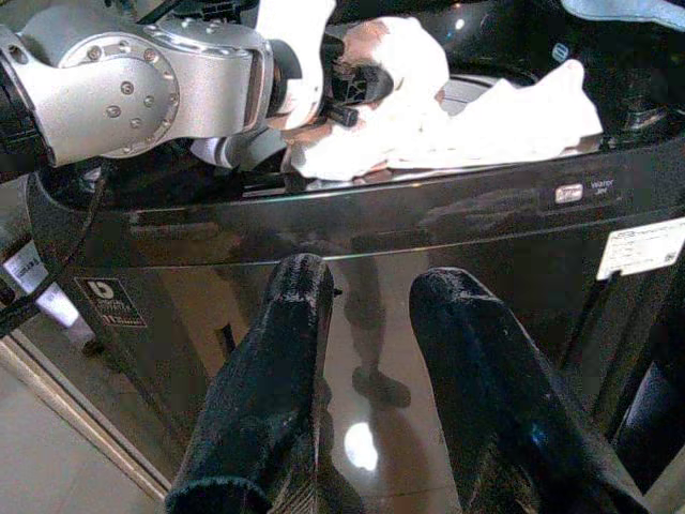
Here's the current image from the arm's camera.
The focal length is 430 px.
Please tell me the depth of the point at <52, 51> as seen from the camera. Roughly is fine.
17 cm
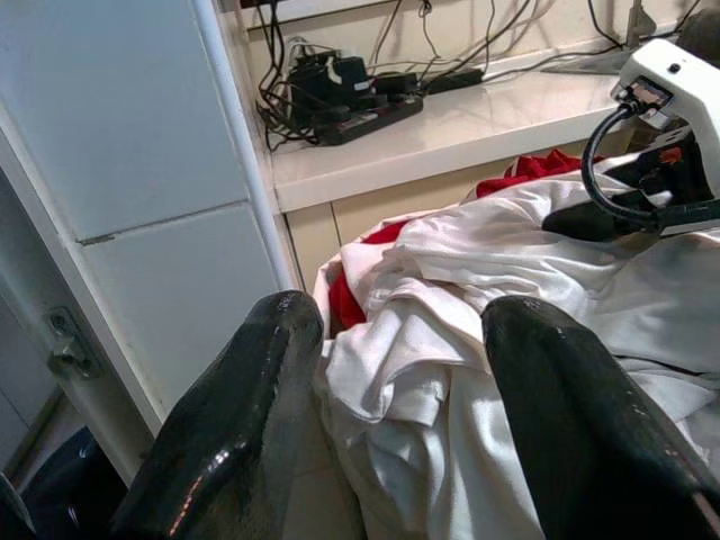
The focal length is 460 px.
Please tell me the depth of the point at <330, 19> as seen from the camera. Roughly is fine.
86 cm
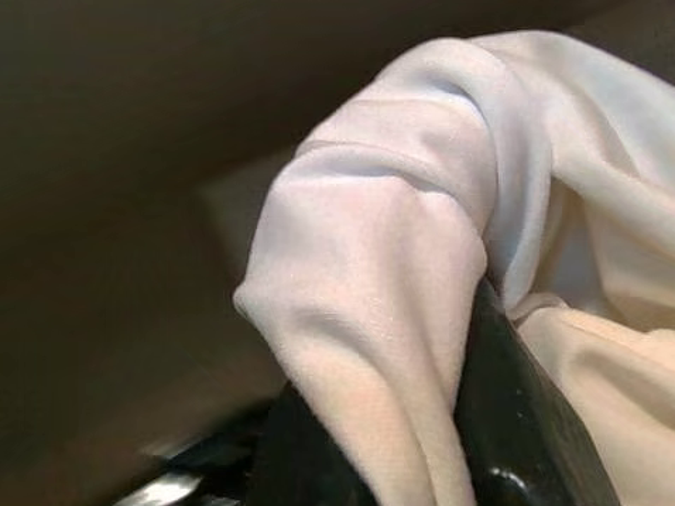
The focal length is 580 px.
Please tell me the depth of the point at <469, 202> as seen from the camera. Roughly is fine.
8 cm
